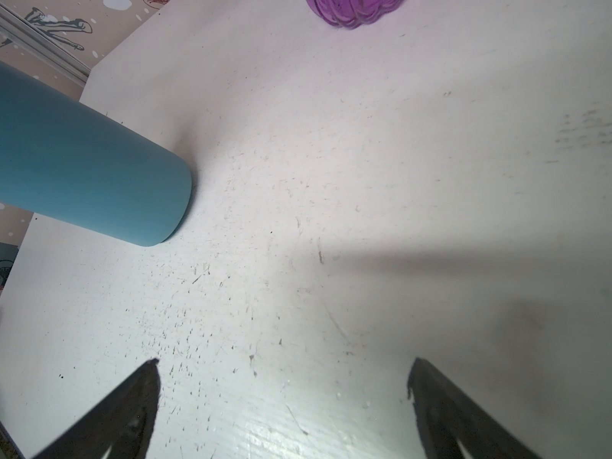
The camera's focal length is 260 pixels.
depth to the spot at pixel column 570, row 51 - 141 millimetres
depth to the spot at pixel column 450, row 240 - 142 millimetres
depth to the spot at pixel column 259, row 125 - 243 millimetres
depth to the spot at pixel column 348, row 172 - 182 millimetres
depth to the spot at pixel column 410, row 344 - 137 millimetres
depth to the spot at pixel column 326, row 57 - 225 millimetres
